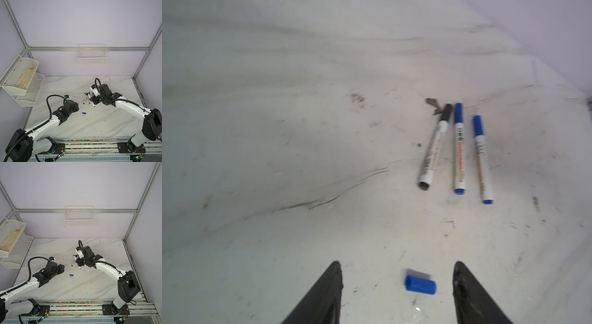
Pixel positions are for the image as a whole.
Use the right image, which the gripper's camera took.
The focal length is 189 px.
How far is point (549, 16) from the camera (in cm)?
42.1
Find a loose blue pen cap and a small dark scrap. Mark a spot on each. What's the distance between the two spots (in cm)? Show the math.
Loose blue pen cap: at (420, 284), depth ≈ 20.2 cm
Small dark scrap: at (433, 103), depth ≈ 29.5 cm
Offset in the image plane ≈ 21.2 cm
Depth offset = 29.5 − 20.2 = 9.3 cm
Distance = √(offset in the image plane² + depth offset²) = √(21.2² + 9.3²) = 23.2 cm
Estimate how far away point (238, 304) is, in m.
0.147
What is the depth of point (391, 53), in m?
0.282
